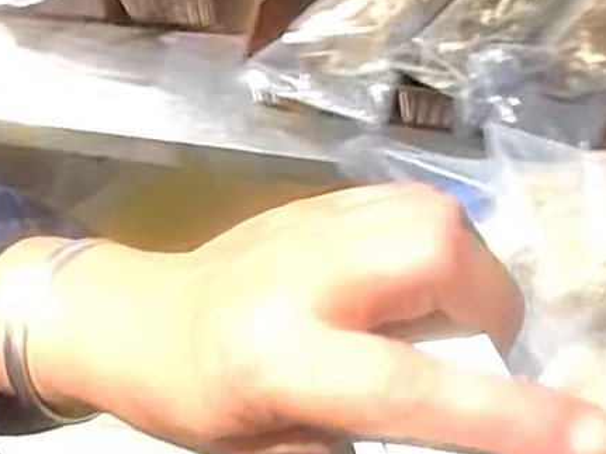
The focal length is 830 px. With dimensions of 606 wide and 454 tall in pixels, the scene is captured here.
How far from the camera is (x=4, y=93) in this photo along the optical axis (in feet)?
2.92

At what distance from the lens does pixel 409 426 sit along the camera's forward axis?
0.620 feet

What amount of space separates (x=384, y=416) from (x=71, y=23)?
2.705 feet

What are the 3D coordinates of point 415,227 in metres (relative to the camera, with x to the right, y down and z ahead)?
(0.028, 0.000, 0.208)

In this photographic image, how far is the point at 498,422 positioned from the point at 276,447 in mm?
71

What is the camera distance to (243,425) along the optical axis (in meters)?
0.22

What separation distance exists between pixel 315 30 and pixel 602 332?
0.47 metres

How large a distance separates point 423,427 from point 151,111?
73.0 cm

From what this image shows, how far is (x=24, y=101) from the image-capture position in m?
0.89

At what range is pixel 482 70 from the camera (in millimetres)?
756

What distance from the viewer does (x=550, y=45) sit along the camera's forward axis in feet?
2.44

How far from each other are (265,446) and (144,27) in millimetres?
753

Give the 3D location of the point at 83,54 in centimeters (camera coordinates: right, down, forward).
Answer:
(-23.1, -18.1, 90.5)

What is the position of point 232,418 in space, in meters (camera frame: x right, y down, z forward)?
(-0.019, 0.051, 0.220)

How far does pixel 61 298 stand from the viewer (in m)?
0.28

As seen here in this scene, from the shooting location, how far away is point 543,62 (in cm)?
75.0

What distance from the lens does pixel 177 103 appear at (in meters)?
0.87

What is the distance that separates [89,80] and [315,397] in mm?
755
